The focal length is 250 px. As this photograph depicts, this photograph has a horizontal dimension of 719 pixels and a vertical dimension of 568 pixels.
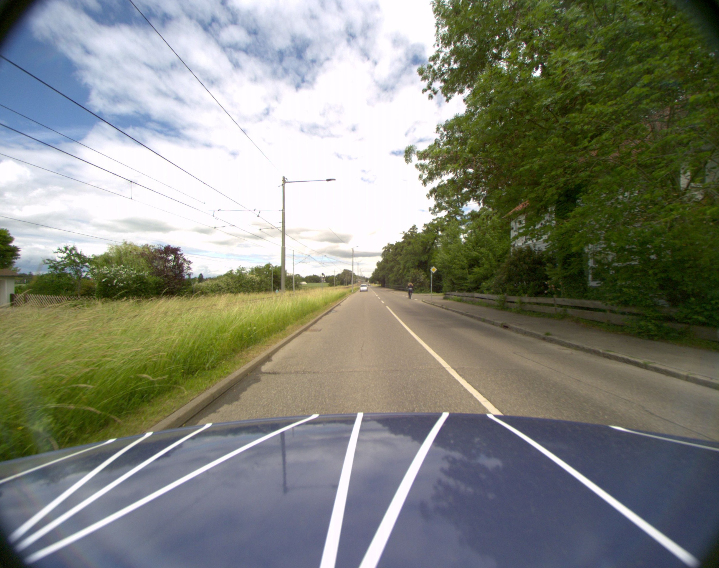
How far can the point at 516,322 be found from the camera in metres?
9.66

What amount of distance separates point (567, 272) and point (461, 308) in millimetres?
6766

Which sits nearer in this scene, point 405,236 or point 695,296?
point 695,296

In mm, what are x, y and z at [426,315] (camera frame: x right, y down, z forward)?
(3364, 1464, 12995)

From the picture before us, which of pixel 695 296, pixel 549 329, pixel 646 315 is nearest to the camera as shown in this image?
pixel 695 296

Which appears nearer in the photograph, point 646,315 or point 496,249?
point 646,315

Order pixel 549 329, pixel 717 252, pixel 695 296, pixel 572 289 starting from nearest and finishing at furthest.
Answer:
pixel 717 252
pixel 695 296
pixel 549 329
pixel 572 289

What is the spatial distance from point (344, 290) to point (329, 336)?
2310 centimetres

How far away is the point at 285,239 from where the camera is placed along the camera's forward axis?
17940mm

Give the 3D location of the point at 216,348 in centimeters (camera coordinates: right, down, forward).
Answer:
(-288, 123, 505)

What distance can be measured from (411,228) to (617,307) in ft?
180

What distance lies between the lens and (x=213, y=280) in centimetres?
3836

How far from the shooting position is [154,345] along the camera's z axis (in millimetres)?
3106

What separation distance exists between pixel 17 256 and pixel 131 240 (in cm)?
5277

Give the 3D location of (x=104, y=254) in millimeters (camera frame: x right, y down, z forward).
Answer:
(-52268, -6637, 51414)

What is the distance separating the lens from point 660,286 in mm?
6174

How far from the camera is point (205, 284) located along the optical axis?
116 ft

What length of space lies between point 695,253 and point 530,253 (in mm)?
9432

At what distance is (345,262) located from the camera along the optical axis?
4949 centimetres

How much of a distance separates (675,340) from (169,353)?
10.3m

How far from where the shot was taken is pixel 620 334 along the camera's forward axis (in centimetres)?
716

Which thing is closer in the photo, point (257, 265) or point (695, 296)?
point (695, 296)

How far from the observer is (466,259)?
22.5 metres
